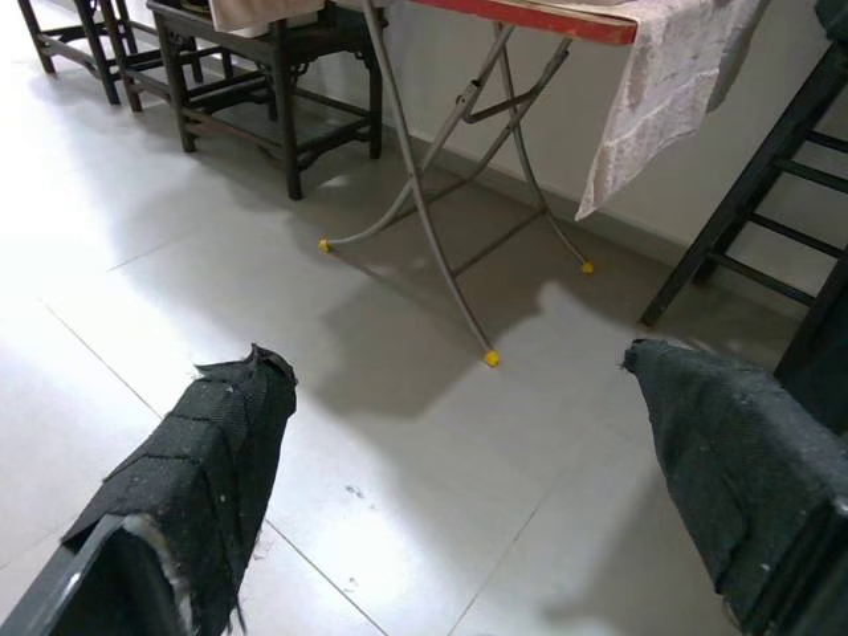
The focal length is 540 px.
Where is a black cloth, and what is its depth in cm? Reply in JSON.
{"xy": [751, 467], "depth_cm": 7.1}
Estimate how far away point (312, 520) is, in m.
0.884
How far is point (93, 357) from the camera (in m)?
1.094
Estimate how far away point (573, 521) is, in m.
0.918
